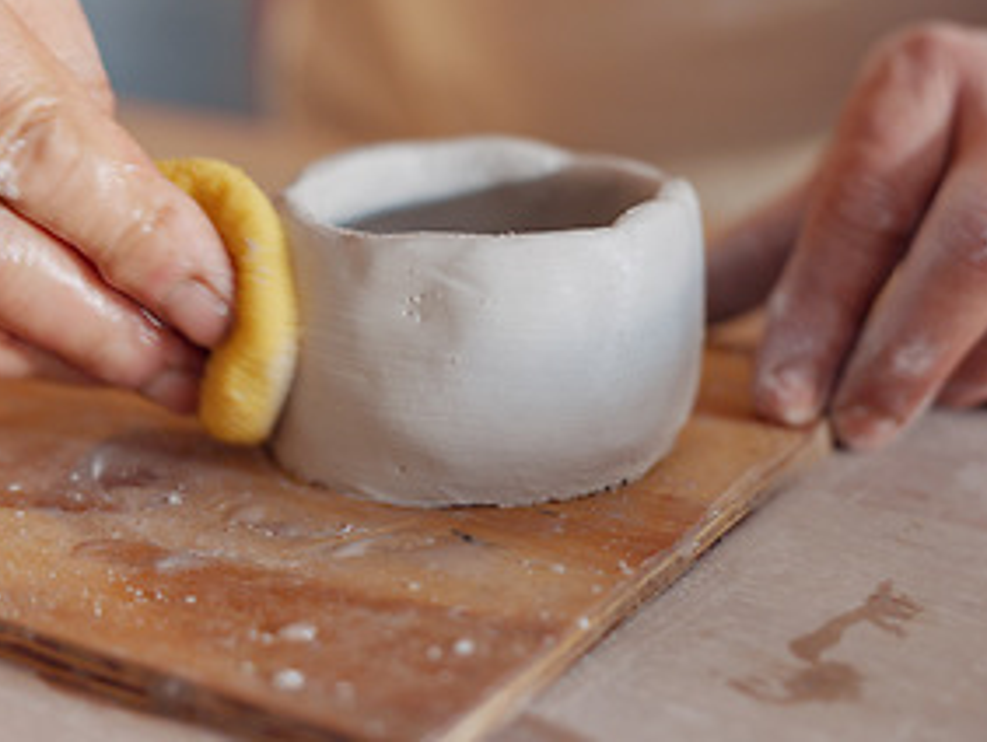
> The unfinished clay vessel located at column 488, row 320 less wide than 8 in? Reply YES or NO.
YES
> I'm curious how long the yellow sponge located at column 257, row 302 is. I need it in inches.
2.7 in
